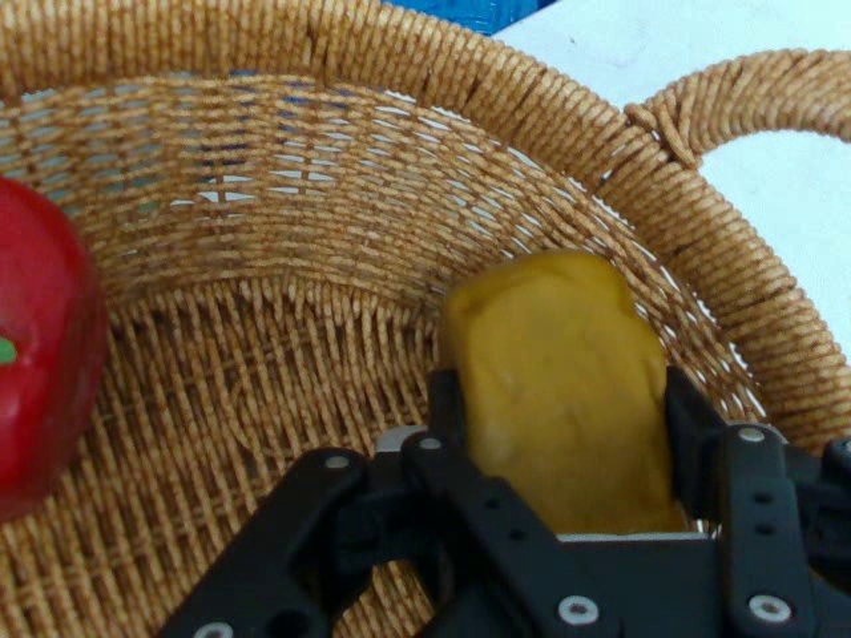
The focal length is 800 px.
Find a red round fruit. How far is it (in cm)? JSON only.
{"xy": [40, 374], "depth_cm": 15.7}
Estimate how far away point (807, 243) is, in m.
0.309
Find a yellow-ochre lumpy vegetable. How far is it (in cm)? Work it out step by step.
Pixel: (565, 386)
Opposite edges: (430, 421), (665, 384)
Size in the image = √((665 - 430)² + (421 - 384)²) = 238 px
Physical size ≈ 5.3 cm
Distance from the camera = focal length · physical size / size in the image = 800 · 5.3 / 238 = 17.8 cm
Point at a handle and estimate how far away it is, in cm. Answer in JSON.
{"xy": [745, 100], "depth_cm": 17.5}
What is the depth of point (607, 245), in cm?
21.2
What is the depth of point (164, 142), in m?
0.209
